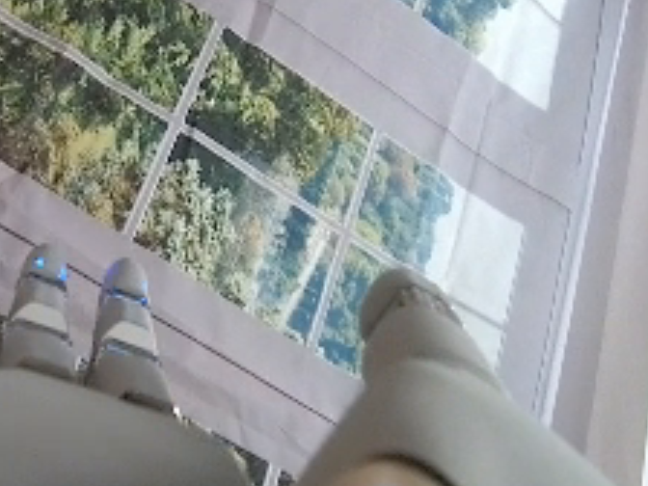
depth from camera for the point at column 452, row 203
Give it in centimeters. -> Approximately 74.5 centimeters
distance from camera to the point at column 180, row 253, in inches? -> Approximately 21.7 inches
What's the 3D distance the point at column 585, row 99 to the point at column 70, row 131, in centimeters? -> Approximately 64.8 centimeters
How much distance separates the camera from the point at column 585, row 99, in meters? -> Approximately 0.900 meters
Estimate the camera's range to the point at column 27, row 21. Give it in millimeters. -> Approximately 510 millimeters
